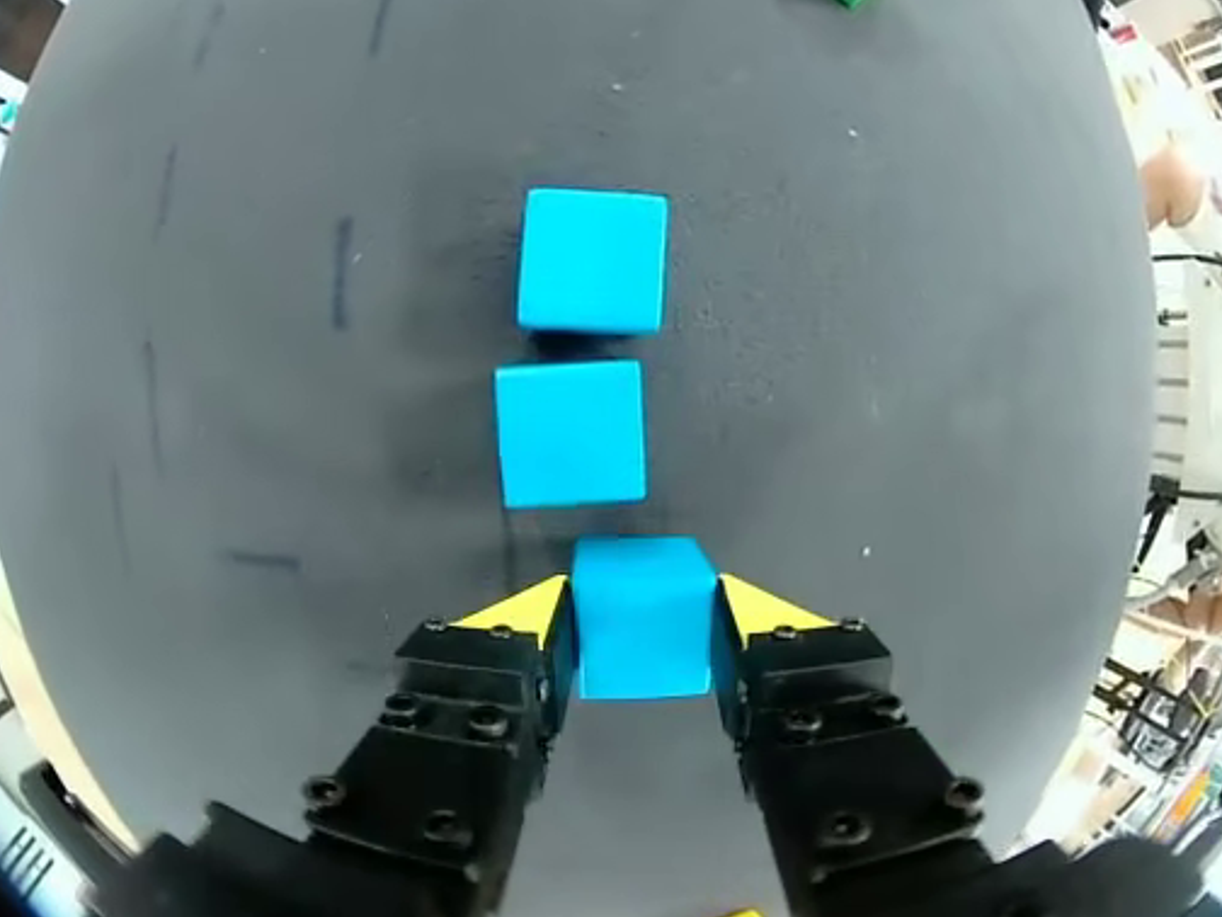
The range from the camera to the small blue cube near [595, 246] is 0.10 m.
The breadth of the small blue cube near [595, 246] is about 0.03 m.
